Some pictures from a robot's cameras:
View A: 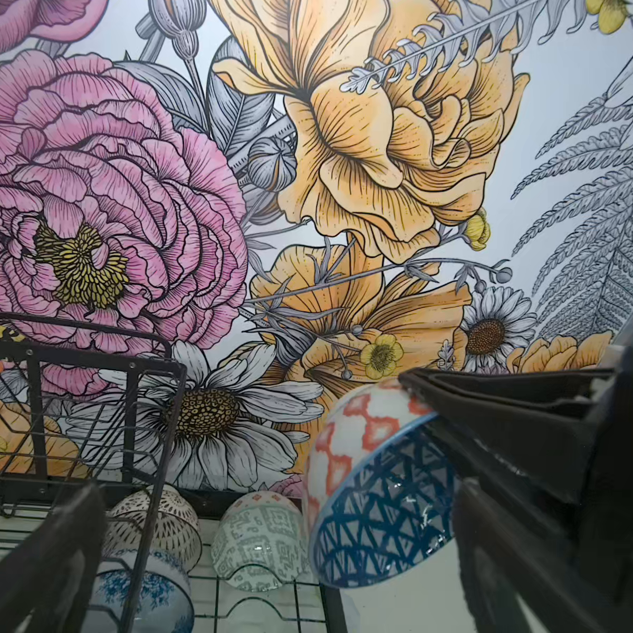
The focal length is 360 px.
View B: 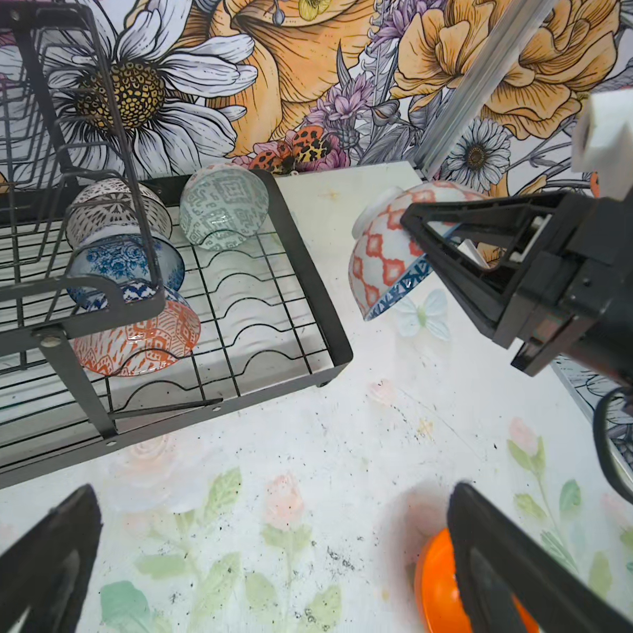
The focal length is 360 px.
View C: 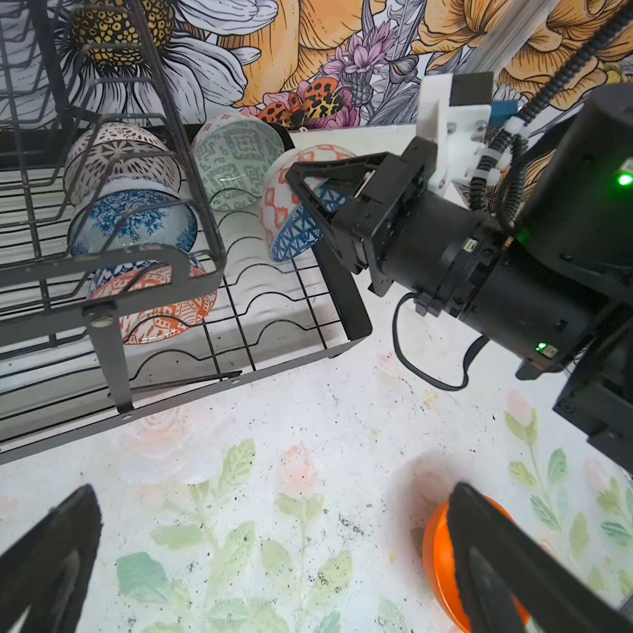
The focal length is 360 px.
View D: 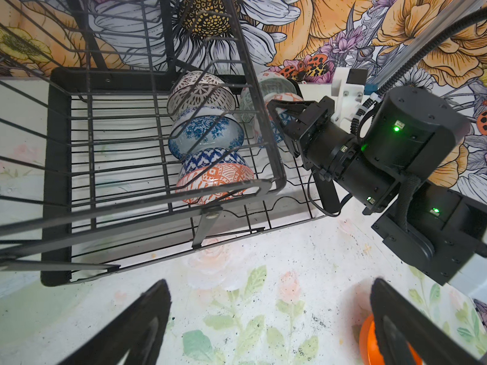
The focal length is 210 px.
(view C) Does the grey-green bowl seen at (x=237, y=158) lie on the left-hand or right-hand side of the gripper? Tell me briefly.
The grey-green bowl seen at (x=237, y=158)? left.

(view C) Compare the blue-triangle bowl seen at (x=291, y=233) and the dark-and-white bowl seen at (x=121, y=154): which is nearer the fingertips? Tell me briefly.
The blue-triangle bowl is nearest.

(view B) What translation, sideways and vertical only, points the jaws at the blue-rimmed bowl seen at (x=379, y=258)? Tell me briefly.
2.8 in to the right and 0.4 in up should do it.

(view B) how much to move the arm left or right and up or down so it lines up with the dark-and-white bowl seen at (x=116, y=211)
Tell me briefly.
Just 6.2 in to the left and 0.2 in up.

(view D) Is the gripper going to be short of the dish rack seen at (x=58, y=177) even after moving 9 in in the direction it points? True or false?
false

